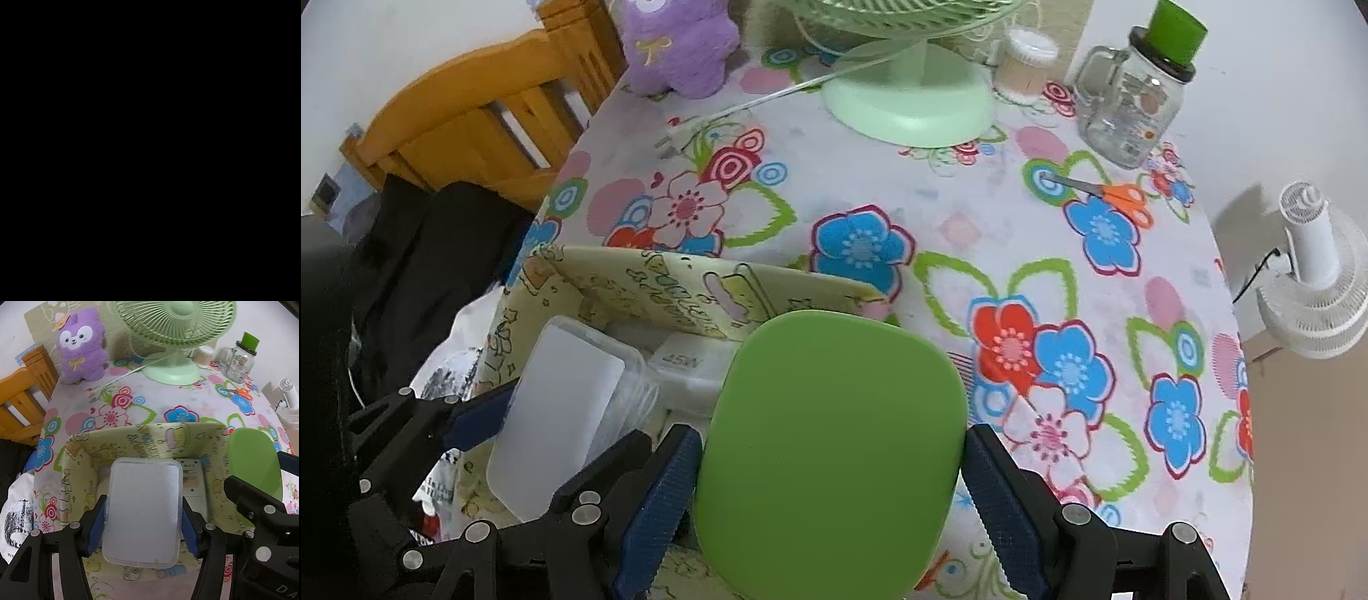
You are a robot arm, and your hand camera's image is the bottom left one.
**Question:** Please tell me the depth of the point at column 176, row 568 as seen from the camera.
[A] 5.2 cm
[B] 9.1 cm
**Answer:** B

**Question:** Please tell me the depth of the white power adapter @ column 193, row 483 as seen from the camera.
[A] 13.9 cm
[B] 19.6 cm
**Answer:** B

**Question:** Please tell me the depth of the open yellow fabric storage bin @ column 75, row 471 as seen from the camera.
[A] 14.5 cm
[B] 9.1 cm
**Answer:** A

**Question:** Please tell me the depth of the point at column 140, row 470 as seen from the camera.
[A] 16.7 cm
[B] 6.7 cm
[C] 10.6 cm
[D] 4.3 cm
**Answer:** C

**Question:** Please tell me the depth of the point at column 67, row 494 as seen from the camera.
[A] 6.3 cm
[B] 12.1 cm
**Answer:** B

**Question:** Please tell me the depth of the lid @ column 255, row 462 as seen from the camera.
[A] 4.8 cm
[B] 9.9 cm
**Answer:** B

